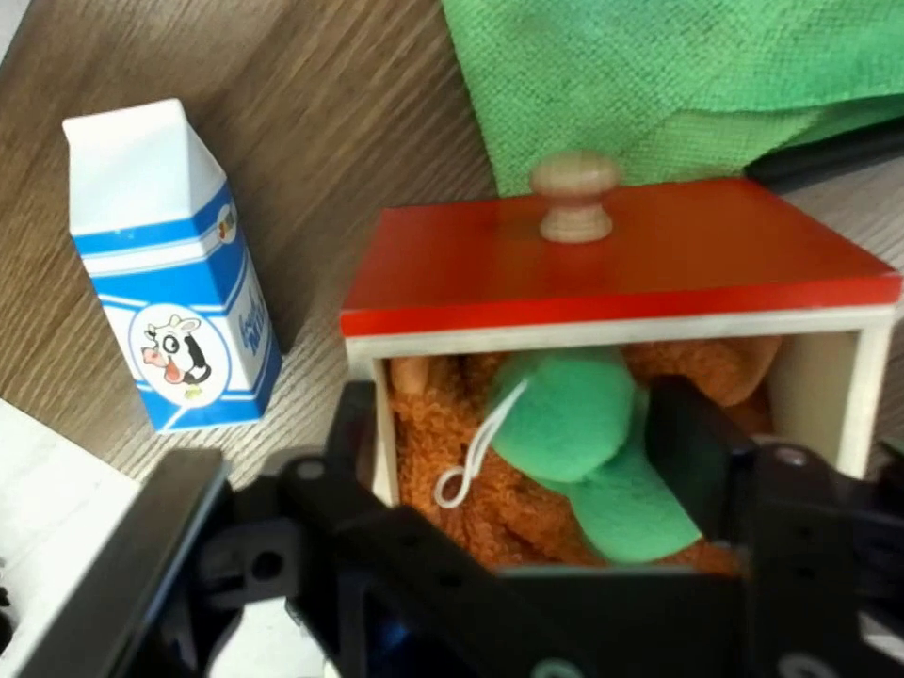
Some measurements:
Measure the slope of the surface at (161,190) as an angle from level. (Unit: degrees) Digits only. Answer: 44
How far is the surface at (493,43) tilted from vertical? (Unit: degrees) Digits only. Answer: 88
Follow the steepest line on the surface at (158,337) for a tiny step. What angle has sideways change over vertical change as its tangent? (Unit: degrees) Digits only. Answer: 90
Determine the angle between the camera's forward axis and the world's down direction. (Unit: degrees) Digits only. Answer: 31
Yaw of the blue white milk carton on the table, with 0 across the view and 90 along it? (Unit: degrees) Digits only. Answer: 80
